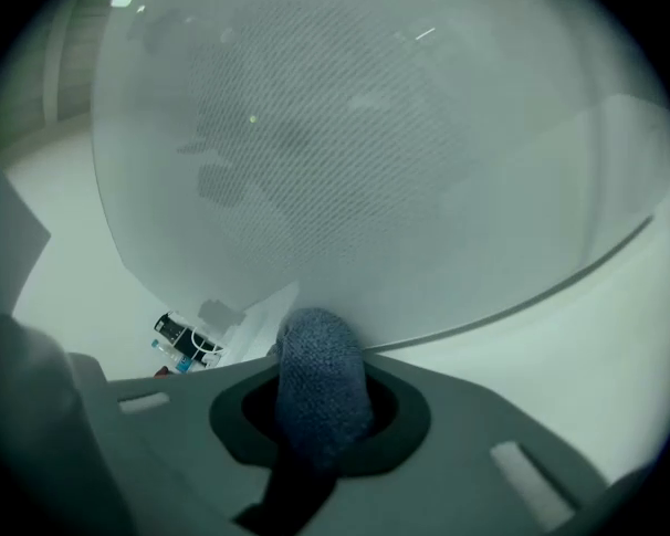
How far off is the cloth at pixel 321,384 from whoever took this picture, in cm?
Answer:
Estimated at 6.0 centimetres.
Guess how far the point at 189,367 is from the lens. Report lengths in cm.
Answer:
I'd say 43.4 centimetres.
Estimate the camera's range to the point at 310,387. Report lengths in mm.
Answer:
Looks like 60 millimetres.
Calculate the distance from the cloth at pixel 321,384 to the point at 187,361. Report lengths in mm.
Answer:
About 719 millimetres.
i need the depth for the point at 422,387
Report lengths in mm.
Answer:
The point at 422,387 sits about 59 millimetres away.
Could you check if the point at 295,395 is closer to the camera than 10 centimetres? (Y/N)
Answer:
Y
